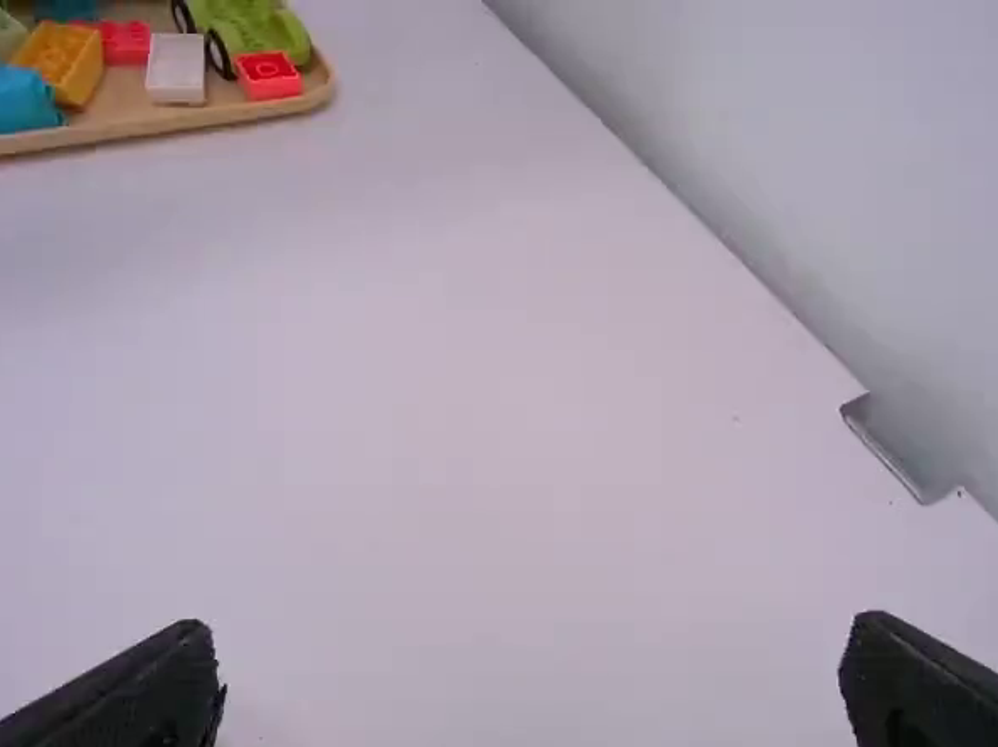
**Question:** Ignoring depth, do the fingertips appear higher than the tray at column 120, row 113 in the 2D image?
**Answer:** No

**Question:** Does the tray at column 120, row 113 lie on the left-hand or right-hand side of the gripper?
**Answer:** Left

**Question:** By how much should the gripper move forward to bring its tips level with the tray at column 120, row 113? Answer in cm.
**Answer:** ~36.1 cm

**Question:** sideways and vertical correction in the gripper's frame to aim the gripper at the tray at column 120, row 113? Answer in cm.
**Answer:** Left by 24.9 cm / up by 6.3 cm

